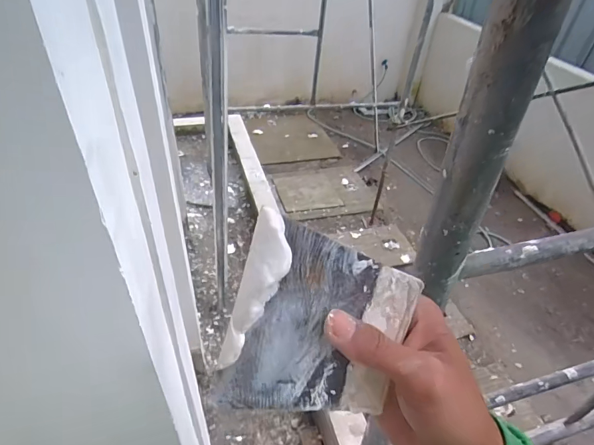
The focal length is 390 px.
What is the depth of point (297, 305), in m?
0.204
